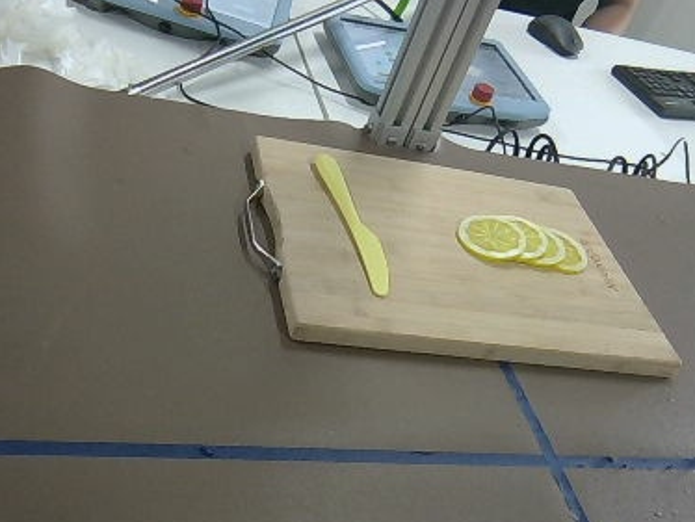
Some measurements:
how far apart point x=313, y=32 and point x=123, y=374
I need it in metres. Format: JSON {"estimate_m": 0.852}
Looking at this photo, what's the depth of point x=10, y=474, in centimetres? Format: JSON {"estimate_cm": 44.7}
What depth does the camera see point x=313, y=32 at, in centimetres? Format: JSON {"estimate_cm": 127.4}
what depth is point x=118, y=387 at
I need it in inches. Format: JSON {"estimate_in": 20.4}
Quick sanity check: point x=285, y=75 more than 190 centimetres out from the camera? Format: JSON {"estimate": false}
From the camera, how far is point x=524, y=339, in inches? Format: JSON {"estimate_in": 26.1}
